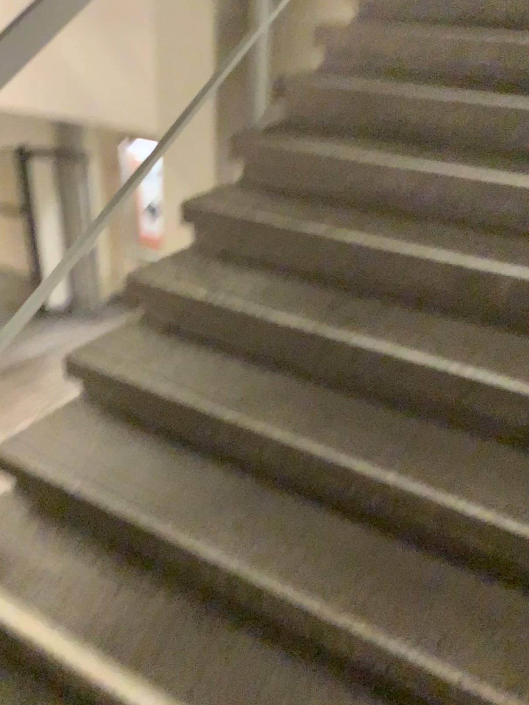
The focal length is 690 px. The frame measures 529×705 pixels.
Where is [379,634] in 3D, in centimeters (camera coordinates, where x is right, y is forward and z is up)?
(23, 138, -57)

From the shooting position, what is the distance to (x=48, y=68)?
4.32 m

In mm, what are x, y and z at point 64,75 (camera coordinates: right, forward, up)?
(-1237, 4262, 1713)

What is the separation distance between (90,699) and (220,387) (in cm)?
80

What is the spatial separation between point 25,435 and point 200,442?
511mm

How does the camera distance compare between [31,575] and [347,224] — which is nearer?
[31,575]

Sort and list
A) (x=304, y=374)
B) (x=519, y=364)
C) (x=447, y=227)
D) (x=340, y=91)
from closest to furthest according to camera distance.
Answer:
(x=519, y=364) < (x=304, y=374) < (x=447, y=227) < (x=340, y=91)

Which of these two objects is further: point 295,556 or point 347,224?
point 347,224

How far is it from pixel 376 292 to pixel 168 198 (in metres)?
2.06

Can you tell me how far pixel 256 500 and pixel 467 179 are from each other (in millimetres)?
1168

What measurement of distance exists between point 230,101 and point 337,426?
7.63 ft

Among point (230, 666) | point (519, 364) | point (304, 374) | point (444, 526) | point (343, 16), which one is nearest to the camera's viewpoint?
point (230, 666)

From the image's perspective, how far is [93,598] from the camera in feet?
5.37

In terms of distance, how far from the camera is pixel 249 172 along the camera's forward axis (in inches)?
99.4

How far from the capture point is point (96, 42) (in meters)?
4.17

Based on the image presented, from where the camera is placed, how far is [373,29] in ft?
8.50

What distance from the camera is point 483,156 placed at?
6.92 feet

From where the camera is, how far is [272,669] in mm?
1417

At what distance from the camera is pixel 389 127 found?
2320 mm

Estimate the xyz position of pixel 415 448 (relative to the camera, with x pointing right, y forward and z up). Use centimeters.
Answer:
(37, 166, -23)

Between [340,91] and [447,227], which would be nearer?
[447,227]

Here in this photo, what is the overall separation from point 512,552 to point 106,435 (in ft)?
3.53

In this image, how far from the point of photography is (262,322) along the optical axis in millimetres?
1927
